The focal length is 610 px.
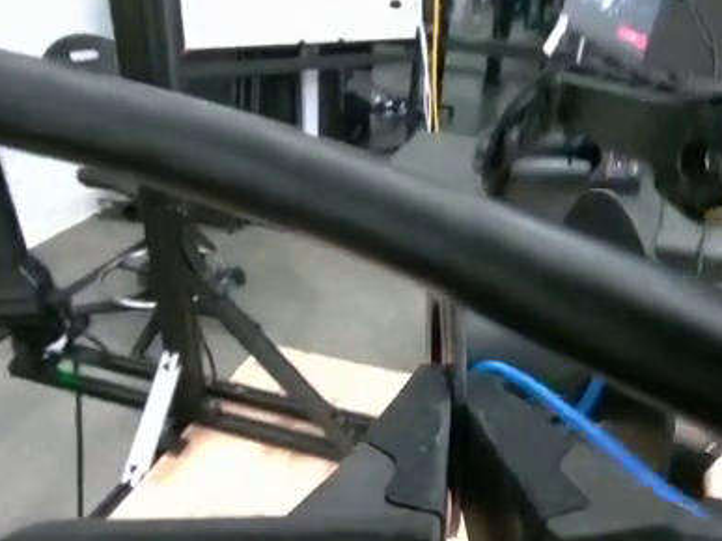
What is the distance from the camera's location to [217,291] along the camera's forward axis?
2.183ft

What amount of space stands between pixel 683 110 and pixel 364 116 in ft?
10.718

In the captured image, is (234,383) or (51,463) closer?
(234,383)

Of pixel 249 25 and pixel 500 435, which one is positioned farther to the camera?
pixel 249 25

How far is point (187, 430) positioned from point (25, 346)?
0.829 ft

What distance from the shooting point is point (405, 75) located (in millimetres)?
3324

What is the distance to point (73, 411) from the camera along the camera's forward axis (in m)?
1.879

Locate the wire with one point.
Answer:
(579, 420)

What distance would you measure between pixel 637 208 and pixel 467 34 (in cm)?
263.2

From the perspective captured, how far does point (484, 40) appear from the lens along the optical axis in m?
3.210

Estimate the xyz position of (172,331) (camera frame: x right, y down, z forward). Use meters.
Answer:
(-0.215, 0.070, 0.702)

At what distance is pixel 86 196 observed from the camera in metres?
3.102

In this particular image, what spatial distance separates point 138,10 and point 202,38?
2130 mm

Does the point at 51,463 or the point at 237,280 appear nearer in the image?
the point at 51,463

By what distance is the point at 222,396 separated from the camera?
2.605ft

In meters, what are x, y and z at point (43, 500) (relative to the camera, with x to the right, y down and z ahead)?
(-0.821, 0.599, 1.584)

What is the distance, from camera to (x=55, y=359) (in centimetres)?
83.6

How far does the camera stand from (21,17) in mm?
2481
